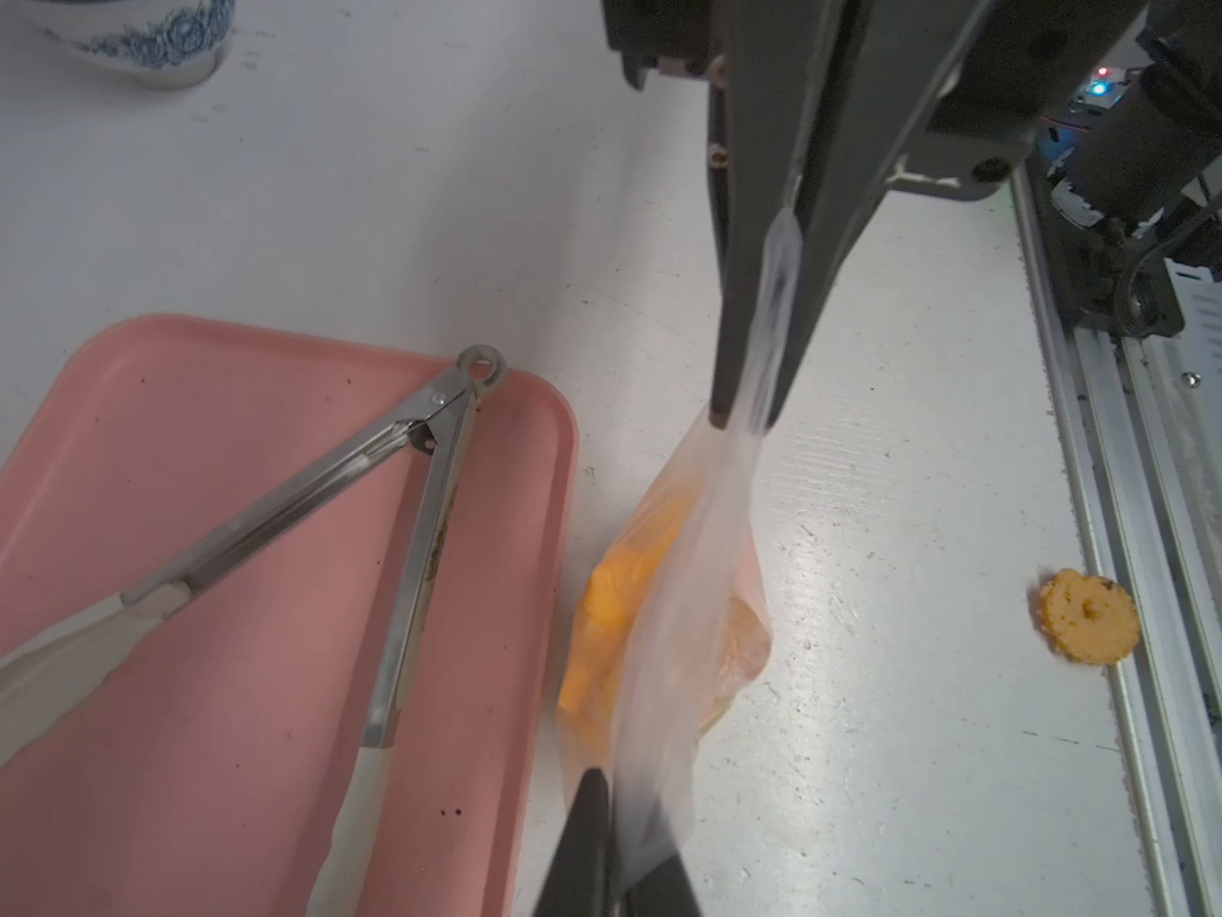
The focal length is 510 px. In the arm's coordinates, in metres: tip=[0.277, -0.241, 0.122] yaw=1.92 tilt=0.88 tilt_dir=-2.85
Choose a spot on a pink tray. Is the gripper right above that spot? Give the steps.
Pink tray: pixel (166, 807)
Going straight down, the gripper lands at: (594, 782)
Offset right in the picture ~ -0.142 m
Offset up in the picture ~ -0.013 m
Picture right, in the arm's axes = (cos(yaw), sin(yaw)) = (cos(1.92), sin(1.92)) = (-0.342, 0.940)
Picture up, in the arm's axes = (-sin(yaw), cos(yaw)) = (-0.940, -0.342)
Move = offset right * picture right + offset up * picture up = -0.142 * (-0.342, 0.940) + (-0.013) * (-0.940, -0.342) = (0.061, -0.129) m
Goal = tip + move = (0.277, -0.241) + (0.061, -0.129) = (0.338, -0.370) m
Distance to move = sqrt(0.061**2 + (-0.129)**2) = 0.143 m
Lined up (within 0.02 m)? 0.143 >= 0.02, so no
